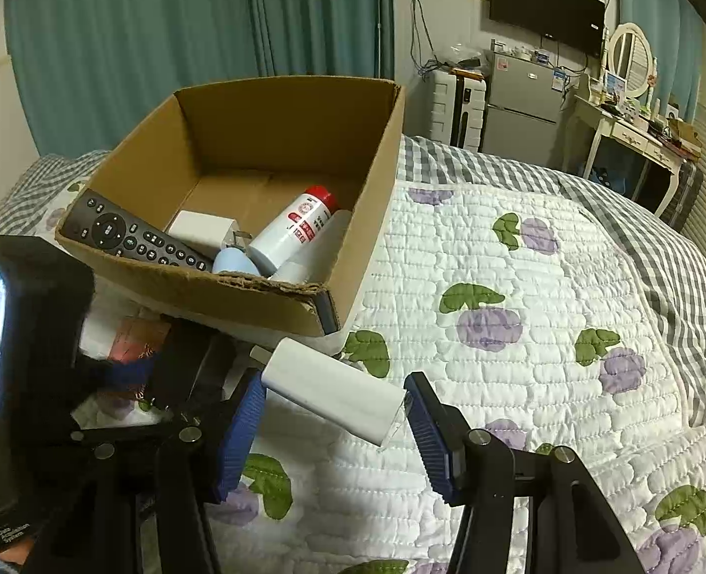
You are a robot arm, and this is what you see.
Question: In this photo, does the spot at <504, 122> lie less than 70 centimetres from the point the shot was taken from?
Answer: no

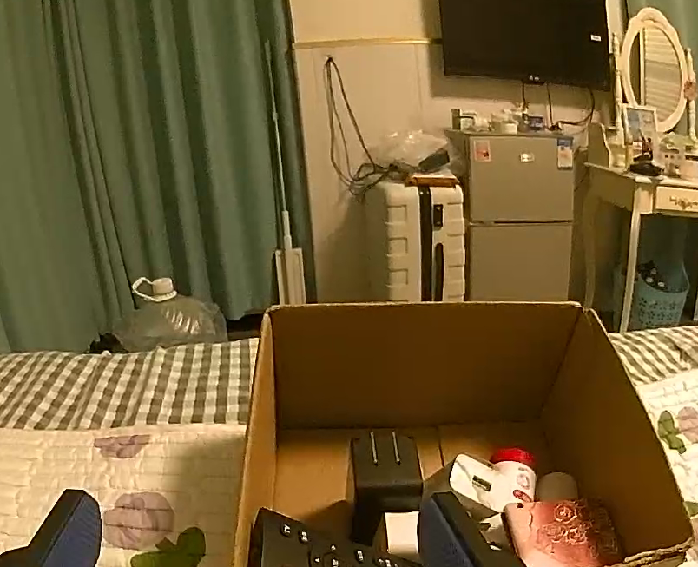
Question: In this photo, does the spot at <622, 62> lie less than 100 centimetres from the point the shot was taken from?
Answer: no

